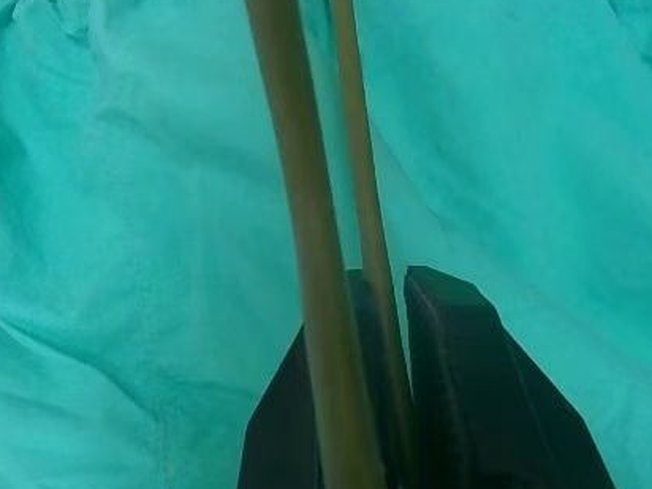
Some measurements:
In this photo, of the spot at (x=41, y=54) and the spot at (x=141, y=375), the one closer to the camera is the spot at (x=141, y=375).
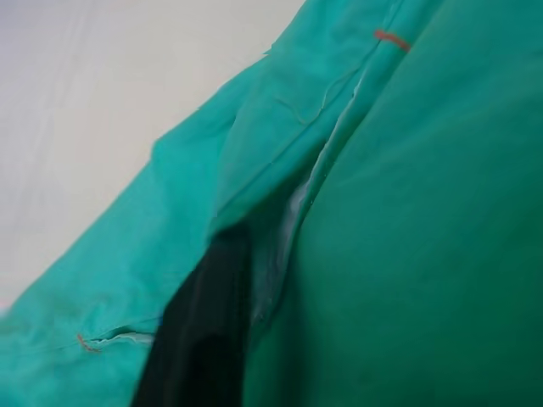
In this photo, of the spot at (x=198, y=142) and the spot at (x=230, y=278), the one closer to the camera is the spot at (x=230, y=278).
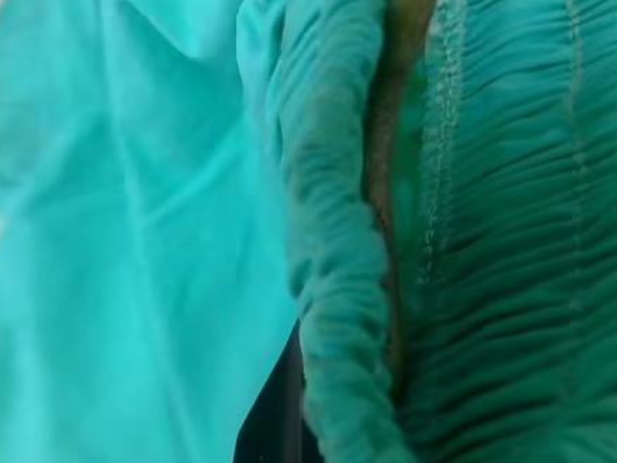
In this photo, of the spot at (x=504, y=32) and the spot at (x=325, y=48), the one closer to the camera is the spot at (x=325, y=48).
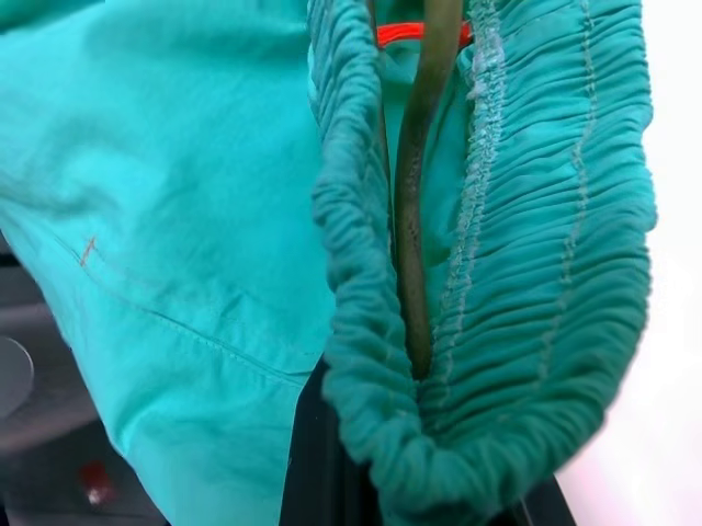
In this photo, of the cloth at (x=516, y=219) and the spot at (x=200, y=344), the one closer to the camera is the cloth at (x=516, y=219).
